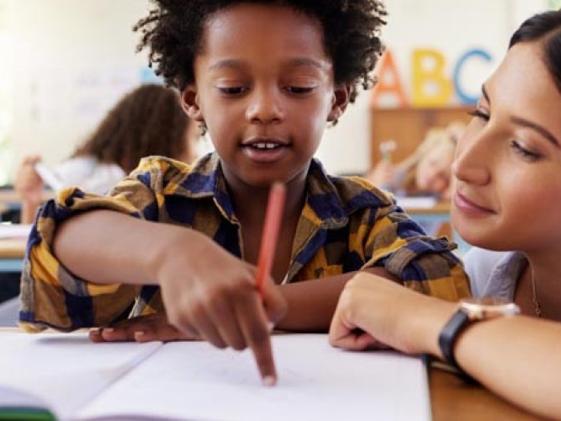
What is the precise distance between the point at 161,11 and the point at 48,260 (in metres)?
0.57

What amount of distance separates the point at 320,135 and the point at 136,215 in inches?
14.3

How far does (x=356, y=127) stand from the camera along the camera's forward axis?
7.25 m

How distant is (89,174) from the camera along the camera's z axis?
3226 millimetres

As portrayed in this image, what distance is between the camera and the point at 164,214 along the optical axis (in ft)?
3.61

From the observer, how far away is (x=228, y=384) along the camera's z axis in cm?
64

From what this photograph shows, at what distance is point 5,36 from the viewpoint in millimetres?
7498

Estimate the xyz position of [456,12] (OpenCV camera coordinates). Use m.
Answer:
(1.52, -1.71, 7.15)

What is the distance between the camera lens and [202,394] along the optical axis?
1.95ft

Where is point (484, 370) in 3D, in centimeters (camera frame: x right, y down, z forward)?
(16, 13, 65)

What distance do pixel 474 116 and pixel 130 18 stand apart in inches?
269

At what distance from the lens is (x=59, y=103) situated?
24.7 ft

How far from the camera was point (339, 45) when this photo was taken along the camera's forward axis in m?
1.25

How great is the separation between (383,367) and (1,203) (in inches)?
156

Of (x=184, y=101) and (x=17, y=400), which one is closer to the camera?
(x=17, y=400)

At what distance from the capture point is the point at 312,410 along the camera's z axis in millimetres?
571

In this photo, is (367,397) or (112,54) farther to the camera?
(112,54)

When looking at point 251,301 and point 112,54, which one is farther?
point 112,54

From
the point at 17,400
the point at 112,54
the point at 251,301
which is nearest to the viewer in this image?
the point at 17,400

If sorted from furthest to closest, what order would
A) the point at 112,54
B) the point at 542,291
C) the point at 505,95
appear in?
the point at 112,54 > the point at 542,291 > the point at 505,95

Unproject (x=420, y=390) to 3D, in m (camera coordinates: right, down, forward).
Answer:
(0.11, 0.14, 0.63)

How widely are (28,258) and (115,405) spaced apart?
1.11 feet

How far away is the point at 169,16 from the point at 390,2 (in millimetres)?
6193
